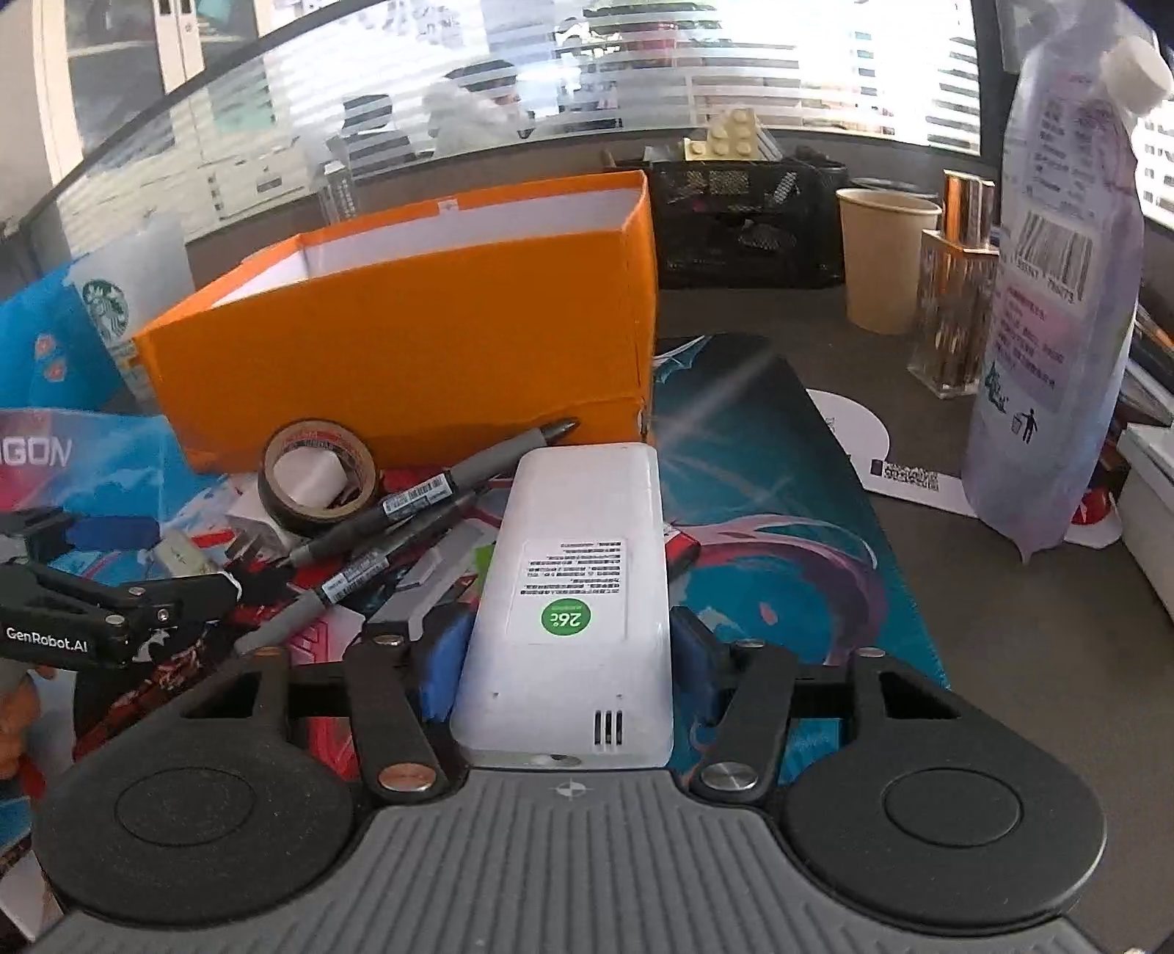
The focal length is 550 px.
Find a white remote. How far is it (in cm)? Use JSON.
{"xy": [579, 573], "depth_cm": 13.4}
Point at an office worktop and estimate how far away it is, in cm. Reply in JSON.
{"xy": [990, 660], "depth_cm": 13.4}
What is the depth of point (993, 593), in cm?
15.4
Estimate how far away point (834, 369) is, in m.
0.292
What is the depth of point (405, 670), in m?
0.087
